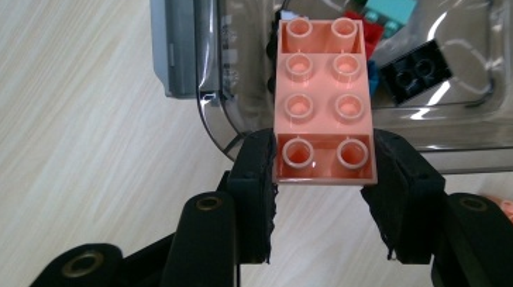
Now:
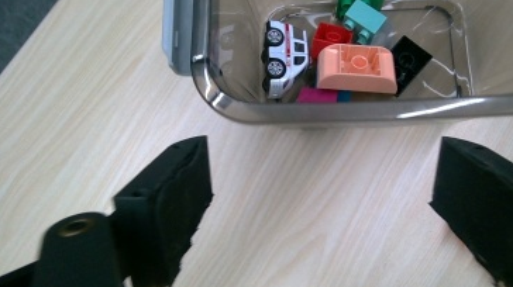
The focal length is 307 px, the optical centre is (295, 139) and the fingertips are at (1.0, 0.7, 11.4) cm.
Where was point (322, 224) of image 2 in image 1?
[336, 232]
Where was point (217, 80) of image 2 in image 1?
[229, 110]
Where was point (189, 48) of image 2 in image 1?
[193, 70]
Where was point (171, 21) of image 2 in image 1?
[163, 31]
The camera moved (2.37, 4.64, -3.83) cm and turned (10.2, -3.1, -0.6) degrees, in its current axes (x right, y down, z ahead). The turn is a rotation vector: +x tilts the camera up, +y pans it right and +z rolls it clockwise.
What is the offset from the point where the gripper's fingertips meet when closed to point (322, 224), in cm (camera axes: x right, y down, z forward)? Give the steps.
Match in image 1: (336, 232)
Lens distortion: small
Corrected for the turn = (336, 232) rotated by (-10.2, 3.1, 0.6) degrees = (355, 298)
Disparity in y = 298 - 224 = 74 px
Pixels from centre = 298 - 139 = 159 px
Depth = (focal length · move down - pixels from centre · move ahead) / disparity = (307 · 4.64 - 159 · (-3.83)) / 74 = (1424.48 - (-608.97)) / 74 = 2033.45 / 74 = 27.5 cm
Right of the camera = (x - centre x) · depth / focal length = (322 - 295) · 27.5 / 307 = 2.4 cm
Down from the camera = (y - centre y) · depth / focal length = (224 - 139) · 27.5 / 307 = 7.6 cm
From the fingertips = (right, down, depth) - fingertips = (2.4, 7.6, 27.5) - (1.0, 0.7, 11.4) = (1.4, 6.9, 16.1) cm
Would closing now pinch that exact spot? no
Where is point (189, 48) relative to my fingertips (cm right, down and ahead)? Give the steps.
Match in image 1: (193, 70)
Lens distortion: small
Corrected for the turn = (193, 70) rotated by (-10.2, 3.1, 0.6) degrees = (214, 125)
Disparity in y = 125 - 48 = 77 px
Pixels from centre = 125 - 139 = -14 px
Depth = (focal length · move down - pixels from centre · move ahead) / disparity = (307 · 4.64 - (-14) · (-3.83)) / 77 = (1424.48 - 53.62) / 77 = 1370.86 / 77 = 17.8 cm
Right of the camera = (x - centre x) · depth / focal length = (189 - 295) · 17.8 / 307 = -6.1 cm
Down from the camera = (y - centre y) · depth / focal length = (48 - 139) · 17.8 / 307 = -5.3 cm
From the fingertips = (right, down, depth) - fingertips = (-6.1, -5.3, 17.8) - (1.0, 0.7, 11.4) = (-7.1, -6.0, 6.4) cm
Would closing now pinch that exact spot? no
